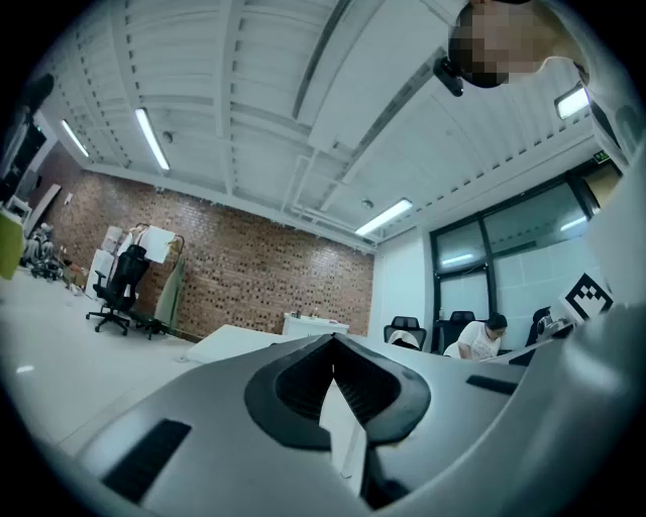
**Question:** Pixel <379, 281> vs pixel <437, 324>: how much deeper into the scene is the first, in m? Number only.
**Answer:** 1.46

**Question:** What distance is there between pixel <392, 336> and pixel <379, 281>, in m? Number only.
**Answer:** 1.93

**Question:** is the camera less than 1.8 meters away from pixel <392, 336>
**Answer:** yes

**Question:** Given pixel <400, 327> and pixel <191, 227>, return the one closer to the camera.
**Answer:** pixel <400, 327>

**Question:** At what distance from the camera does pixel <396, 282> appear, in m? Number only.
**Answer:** 2.76

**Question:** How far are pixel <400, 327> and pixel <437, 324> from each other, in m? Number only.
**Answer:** 0.63

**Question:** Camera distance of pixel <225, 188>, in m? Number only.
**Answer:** 2.55

